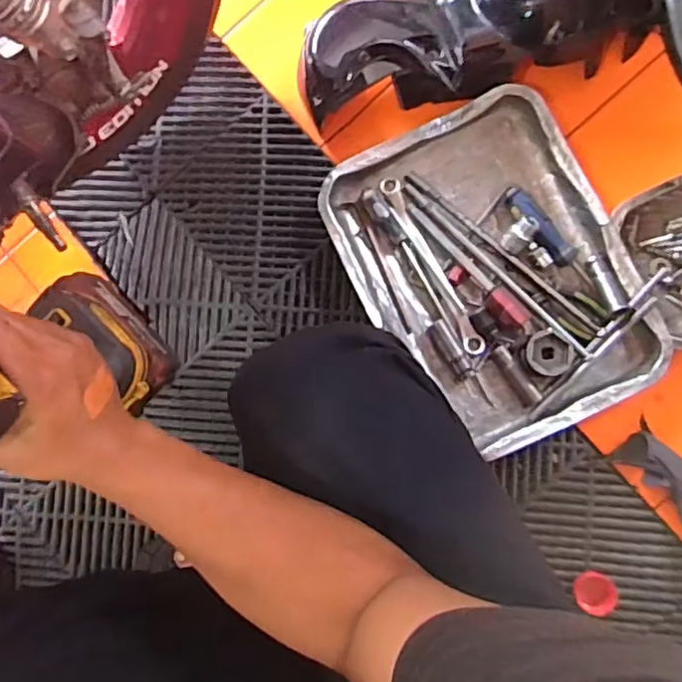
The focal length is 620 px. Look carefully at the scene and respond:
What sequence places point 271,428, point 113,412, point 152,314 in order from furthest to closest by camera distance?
point 152,314, point 271,428, point 113,412

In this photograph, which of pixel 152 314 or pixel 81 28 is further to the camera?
pixel 152 314

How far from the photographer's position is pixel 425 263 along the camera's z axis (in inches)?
30.24

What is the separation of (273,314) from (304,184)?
6.82 inches

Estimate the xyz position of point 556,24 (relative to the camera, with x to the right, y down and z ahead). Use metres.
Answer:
(0.251, -0.370, 0.741)

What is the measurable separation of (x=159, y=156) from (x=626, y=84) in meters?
0.610

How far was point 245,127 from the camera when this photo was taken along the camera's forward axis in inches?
31.96

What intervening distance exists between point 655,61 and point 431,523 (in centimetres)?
68.4

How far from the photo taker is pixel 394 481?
417 millimetres

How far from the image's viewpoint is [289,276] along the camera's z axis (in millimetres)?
790

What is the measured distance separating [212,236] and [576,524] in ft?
1.894

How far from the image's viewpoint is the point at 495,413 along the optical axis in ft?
2.521

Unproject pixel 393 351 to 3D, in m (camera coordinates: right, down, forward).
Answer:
(0.039, 0.008, 0.457)

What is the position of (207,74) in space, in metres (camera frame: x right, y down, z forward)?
(-0.179, -0.358, 0.830)

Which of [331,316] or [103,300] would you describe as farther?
[331,316]

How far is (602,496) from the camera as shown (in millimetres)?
750

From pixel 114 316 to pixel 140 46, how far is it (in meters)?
0.365

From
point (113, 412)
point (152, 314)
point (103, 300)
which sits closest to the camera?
point (113, 412)

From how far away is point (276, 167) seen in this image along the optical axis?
2.634 ft

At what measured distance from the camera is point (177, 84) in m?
0.714

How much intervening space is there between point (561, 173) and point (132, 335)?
549 millimetres

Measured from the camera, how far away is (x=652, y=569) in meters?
0.744
